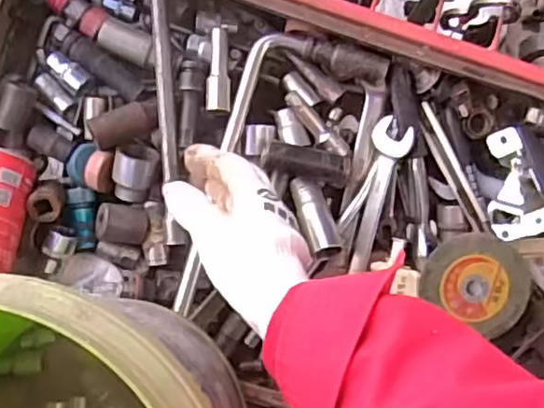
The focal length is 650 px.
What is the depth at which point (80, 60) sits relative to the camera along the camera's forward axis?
0.590m

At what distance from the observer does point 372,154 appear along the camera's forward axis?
602 mm

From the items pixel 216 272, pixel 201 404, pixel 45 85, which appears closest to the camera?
pixel 201 404

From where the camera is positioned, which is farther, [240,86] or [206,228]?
[240,86]

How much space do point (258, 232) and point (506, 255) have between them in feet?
0.876

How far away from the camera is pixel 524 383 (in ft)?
1.209

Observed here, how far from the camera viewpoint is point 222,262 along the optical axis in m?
0.432

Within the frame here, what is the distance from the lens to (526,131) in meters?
0.581

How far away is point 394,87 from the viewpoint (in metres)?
0.578

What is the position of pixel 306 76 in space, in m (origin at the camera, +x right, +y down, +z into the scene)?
(0.032, -0.118, 0.598)

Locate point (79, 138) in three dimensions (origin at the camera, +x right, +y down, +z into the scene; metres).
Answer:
(-0.174, -0.060, 0.606)

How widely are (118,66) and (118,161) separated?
8.7 cm

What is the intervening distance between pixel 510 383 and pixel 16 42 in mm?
512

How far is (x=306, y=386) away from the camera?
396 millimetres

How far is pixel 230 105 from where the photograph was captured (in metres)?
0.582

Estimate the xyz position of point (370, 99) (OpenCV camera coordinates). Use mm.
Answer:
(93, -98, 606)

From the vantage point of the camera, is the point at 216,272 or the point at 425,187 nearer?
the point at 216,272

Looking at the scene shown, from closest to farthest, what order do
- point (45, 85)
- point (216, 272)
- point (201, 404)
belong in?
point (201, 404)
point (216, 272)
point (45, 85)

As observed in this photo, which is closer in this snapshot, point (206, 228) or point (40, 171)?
point (206, 228)

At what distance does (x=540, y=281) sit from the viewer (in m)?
0.615

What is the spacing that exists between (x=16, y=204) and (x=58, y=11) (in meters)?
0.175

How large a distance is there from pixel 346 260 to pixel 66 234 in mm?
253

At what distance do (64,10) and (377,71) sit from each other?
0.281 metres
